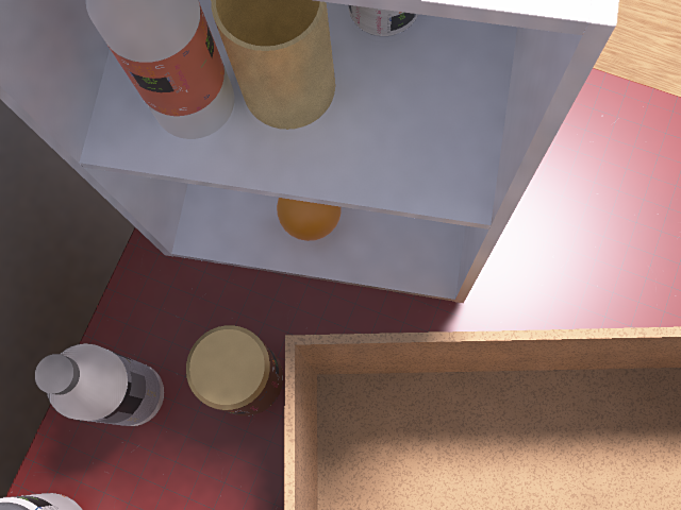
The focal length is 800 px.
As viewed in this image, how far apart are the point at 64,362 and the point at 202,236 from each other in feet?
0.83

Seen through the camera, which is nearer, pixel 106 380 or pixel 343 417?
pixel 106 380

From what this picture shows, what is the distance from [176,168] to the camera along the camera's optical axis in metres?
0.57

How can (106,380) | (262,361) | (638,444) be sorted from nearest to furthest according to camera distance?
(106,380) < (262,361) < (638,444)

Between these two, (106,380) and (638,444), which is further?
(638,444)

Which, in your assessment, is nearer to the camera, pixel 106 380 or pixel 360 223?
pixel 106 380

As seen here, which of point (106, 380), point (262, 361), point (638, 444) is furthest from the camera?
point (638, 444)

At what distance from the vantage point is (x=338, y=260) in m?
0.82

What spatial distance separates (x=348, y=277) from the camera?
814 mm

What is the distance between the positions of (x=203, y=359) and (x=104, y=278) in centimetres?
51.0

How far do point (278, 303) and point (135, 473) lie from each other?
0.22 m

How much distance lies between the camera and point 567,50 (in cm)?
33.1

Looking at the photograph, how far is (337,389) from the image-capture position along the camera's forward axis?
2.603 feet

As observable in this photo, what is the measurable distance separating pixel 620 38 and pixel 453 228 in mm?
1188

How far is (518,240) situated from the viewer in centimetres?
82.5

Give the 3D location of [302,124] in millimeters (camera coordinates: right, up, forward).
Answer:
(-27, 93, 568)

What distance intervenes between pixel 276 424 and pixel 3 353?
378 millimetres

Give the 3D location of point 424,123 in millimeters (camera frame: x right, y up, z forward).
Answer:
(59, 93, 568)

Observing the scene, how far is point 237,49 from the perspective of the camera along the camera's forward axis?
471 millimetres

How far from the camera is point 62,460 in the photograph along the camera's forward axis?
79.2 centimetres

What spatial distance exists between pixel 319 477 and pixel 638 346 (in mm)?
326

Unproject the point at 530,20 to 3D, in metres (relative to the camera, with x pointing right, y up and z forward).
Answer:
(0.071, 0.087, 0.298)

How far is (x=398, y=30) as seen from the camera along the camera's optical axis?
1.893ft
